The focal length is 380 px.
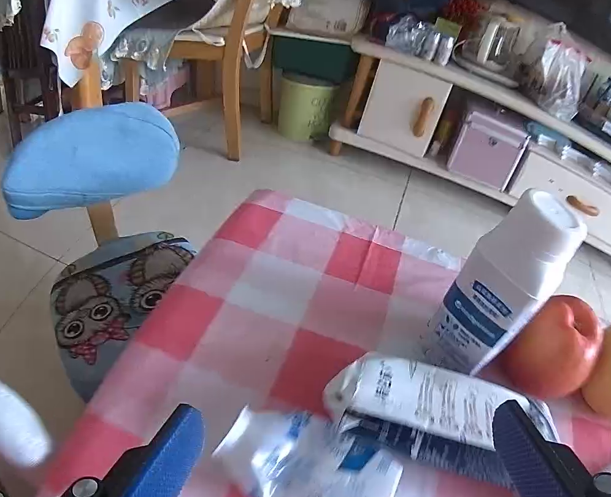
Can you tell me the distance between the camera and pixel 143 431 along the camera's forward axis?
178mm

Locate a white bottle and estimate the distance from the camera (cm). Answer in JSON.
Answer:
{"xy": [508, 289], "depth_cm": 17.2}

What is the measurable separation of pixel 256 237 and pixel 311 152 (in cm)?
109.5

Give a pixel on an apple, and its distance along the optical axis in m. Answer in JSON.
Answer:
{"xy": [551, 346], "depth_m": 0.199}

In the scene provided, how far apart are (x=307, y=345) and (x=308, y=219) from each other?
0.13m

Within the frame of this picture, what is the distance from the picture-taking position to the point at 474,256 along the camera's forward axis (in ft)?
0.62

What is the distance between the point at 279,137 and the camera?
1412mm

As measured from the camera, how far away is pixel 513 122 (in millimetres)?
1046

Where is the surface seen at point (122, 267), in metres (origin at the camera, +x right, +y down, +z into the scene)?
(-0.269, 0.019, 0.508)

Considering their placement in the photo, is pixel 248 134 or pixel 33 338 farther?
pixel 248 134

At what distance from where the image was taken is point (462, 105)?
1.10 m

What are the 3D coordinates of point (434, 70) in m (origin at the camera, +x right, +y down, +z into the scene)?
(0.367, -0.556, 1.015)

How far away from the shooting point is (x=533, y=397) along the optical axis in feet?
0.73

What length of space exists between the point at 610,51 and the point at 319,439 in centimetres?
154.1

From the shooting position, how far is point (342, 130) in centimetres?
126.4

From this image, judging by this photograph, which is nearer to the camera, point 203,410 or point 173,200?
point 203,410

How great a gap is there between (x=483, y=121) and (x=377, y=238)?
0.94 m

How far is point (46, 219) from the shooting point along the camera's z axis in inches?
37.18

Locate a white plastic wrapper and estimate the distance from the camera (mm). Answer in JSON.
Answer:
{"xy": [312, 469], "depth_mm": 159}

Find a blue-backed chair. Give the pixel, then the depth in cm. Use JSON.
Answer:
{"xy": [91, 161], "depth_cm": 43.1}

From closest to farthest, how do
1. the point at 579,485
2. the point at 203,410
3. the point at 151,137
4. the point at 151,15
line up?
the point at 579,485, the point at 203,410, the point at 151,137, the point at 151,15
